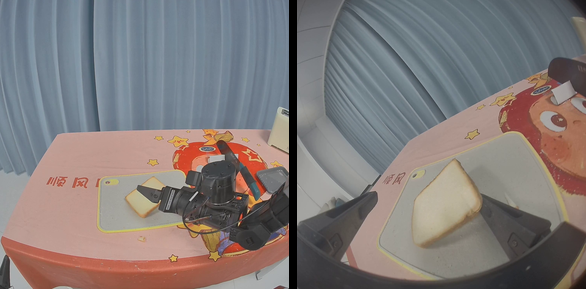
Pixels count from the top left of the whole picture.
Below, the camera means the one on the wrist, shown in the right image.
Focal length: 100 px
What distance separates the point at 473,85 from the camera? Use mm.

767 millimeters.

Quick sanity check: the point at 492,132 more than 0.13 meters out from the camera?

Yep.

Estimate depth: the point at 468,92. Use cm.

80.9 centimeters.

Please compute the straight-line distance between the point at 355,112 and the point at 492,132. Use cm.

206.6 centimeters.

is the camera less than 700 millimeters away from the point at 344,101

Nope.

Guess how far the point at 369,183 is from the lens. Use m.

2.649 meters.

